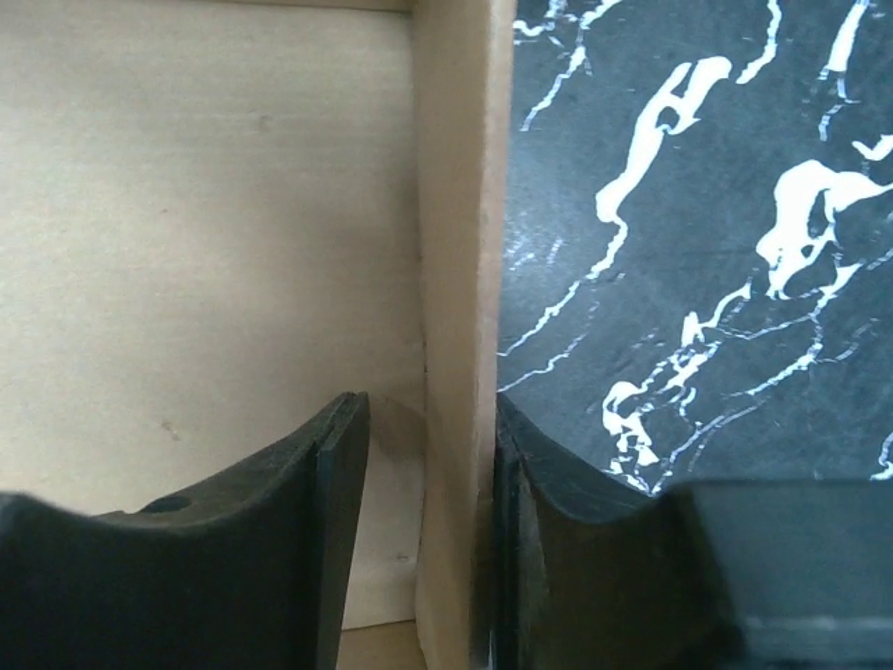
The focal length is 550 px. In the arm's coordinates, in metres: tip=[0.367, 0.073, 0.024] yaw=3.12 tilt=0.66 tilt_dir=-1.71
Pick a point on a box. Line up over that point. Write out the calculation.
Box: pixel (253, 191)
Going straight down, the gripper lands at: (417, 401)
Error right in the picture ~ -0.040 m
Error up in the picture ~ 0.055 m
Picture right, in the arm's axes = (cos(yaw), sin(yaw)) = (cos(3.12), sin(3.12)) = (-1.000, 0.022)
Picture up, in the arm's axes = (-sin(yaw), cos(yaw)) = (-0.022, -1.000)
Move = error right * picture right + error up * picture up = -0.040 * (-1.000, 0.022) + 0.055 * (-0.022, -1.000) = (0.039, -0.056) m
Goal = tip + move = (0.367, 0.073) + (0.039, -0.056) = (0.406, 0.017) m
Length of the move = sqrt(0.039**2 + (-0.056)**2) = 0.068 m
Lined up before the move (within 0.02 m)? 0.068 >= 0.02, so no
